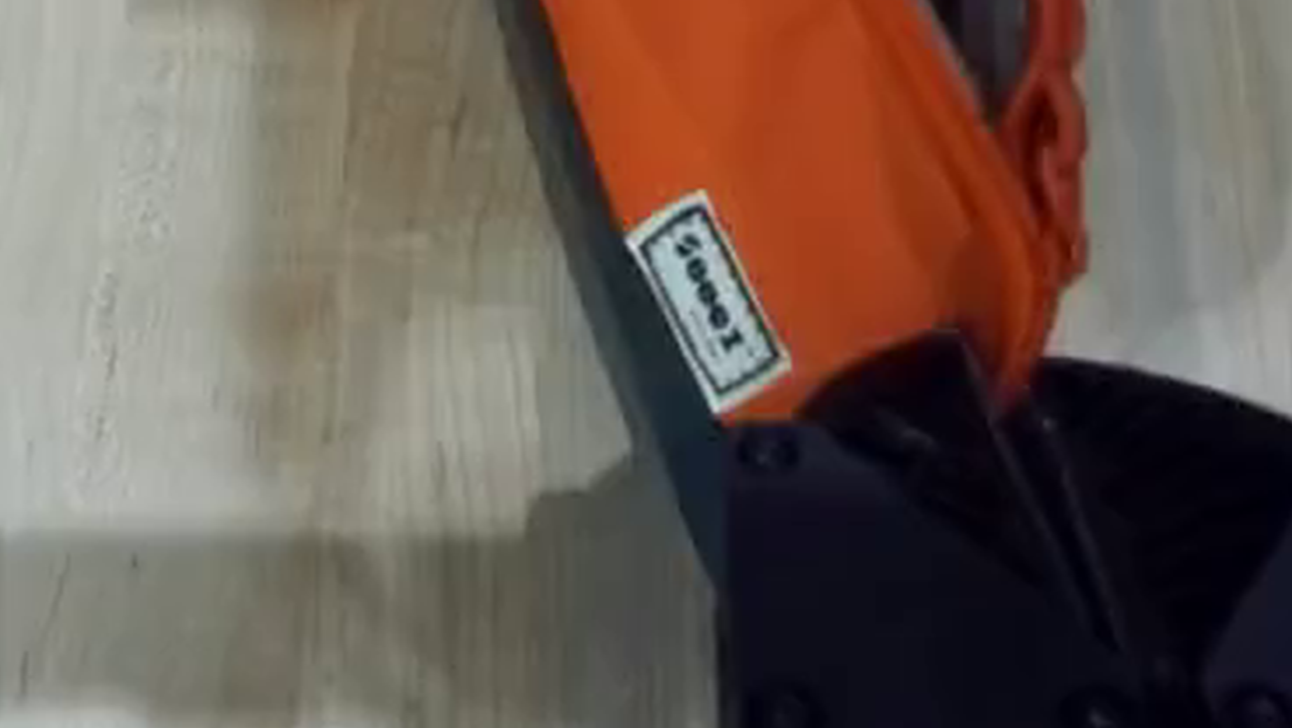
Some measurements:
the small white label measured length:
3.5 cm
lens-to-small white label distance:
21.3 cm
